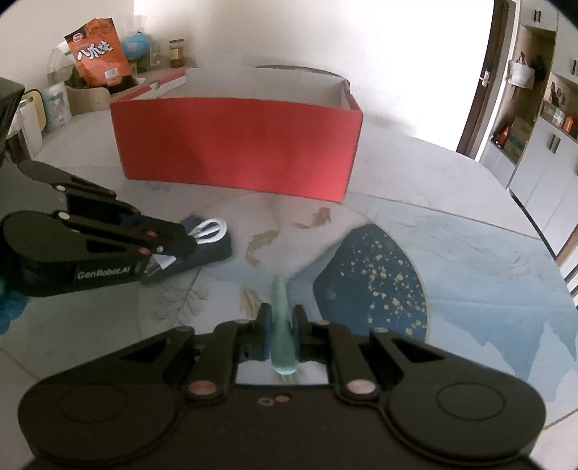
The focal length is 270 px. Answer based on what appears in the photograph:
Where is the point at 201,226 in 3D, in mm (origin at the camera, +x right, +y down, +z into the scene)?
(-65, -17, 208)

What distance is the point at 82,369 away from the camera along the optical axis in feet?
0.17

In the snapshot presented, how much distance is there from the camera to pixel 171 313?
184 mm

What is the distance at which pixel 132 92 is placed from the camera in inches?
10.26

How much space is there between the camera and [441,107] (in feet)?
3.14

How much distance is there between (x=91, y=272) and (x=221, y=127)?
0.20 m

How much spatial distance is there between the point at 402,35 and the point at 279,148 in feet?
3.46

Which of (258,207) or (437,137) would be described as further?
(437,137)

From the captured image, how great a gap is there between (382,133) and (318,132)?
326 mm

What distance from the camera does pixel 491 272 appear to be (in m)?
0.24

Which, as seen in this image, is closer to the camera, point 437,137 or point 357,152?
point 357,152

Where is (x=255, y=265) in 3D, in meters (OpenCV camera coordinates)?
(-0.023, 0.015, 0.225)

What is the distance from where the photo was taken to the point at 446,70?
0.82 meters

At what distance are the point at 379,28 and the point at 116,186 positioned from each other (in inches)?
44.31

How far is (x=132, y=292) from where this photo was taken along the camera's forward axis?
0.19m

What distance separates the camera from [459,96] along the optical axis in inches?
35.08

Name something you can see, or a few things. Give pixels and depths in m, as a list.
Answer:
- red box (235, 144): 0.259 m
- pale green pen (281, 332): 0.116 m
- desk (451, 202): 0.335 m

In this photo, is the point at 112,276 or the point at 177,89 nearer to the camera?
the point at 112,276
